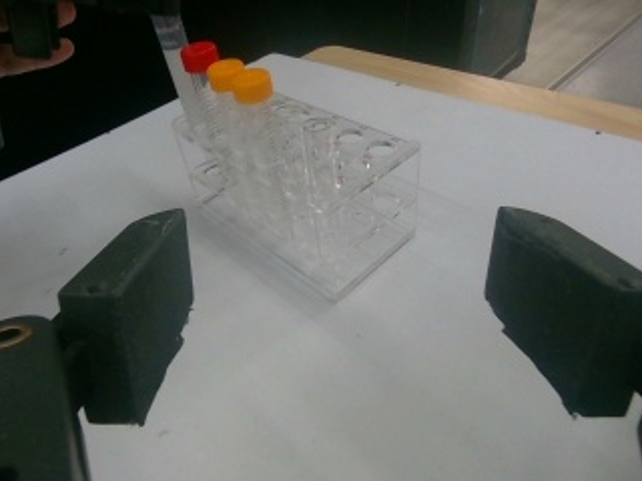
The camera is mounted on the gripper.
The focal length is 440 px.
How much distance separates the camera from the spot at pixel <564, 339>? Tell me briefly.
8.1 centimeters or so.
checking depth order, the spot at pixel <129, 349> or the spot at pixel <283, 151> nearer the camera? Tell me briefly.
The spot at pixel <129, 349>, by the look of it.
Checking: how far is the spot at pixel <538, 109> from my camera right now? Tell me briefly.
Maybe 45.0 centimeters.
What is the distance between the camera and the spot at pixel <584, 43>? Tell me briefly.
Depth: 221.2 centimeters.
